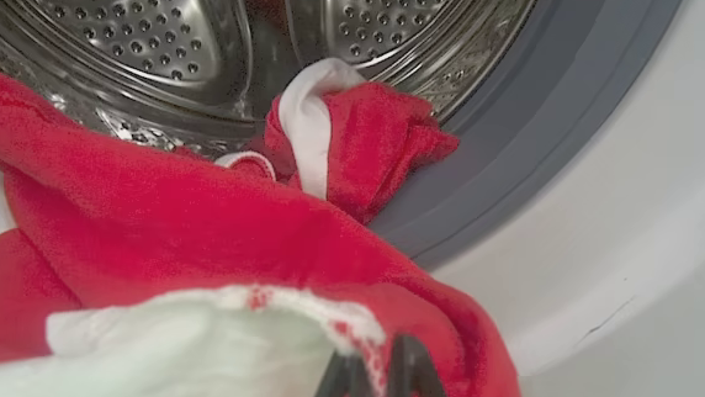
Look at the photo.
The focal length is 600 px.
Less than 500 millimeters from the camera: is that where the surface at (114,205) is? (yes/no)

yes

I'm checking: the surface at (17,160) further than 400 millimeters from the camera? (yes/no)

no

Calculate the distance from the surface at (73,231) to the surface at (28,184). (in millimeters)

26

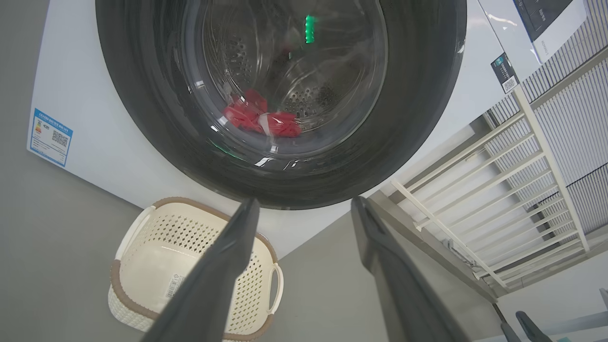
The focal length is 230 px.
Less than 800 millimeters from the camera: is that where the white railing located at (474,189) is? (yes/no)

no

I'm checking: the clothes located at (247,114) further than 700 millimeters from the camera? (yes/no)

no

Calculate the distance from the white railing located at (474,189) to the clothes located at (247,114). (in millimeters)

1789

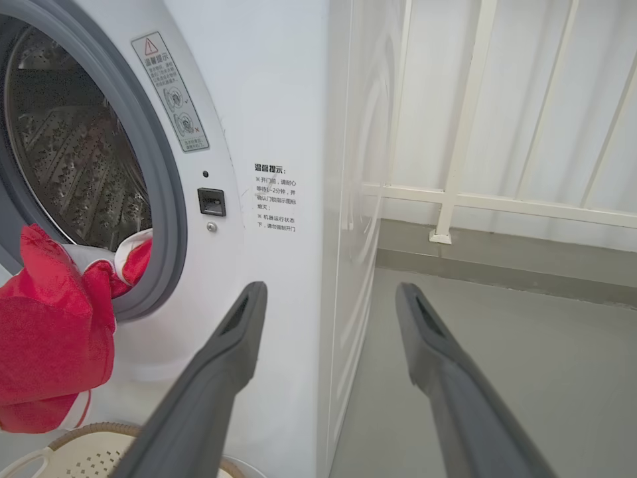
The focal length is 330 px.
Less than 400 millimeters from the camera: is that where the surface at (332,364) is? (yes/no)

yes

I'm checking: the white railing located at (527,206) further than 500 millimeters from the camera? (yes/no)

yes

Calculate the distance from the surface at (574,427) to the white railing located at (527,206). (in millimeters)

705

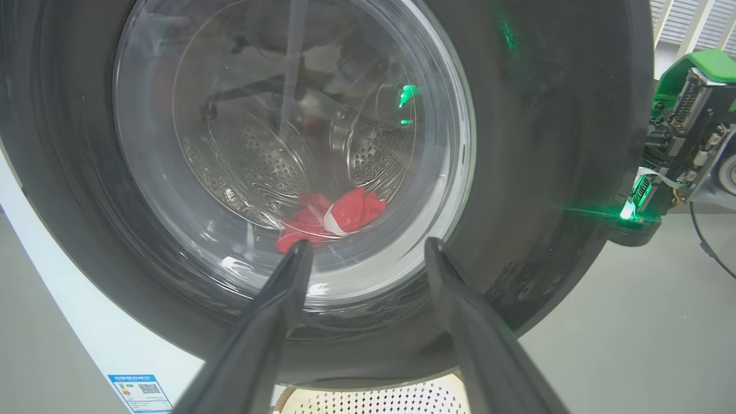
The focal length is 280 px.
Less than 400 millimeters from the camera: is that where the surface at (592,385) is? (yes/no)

no

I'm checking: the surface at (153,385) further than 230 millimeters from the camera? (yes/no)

yes

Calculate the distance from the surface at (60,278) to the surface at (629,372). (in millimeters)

1023

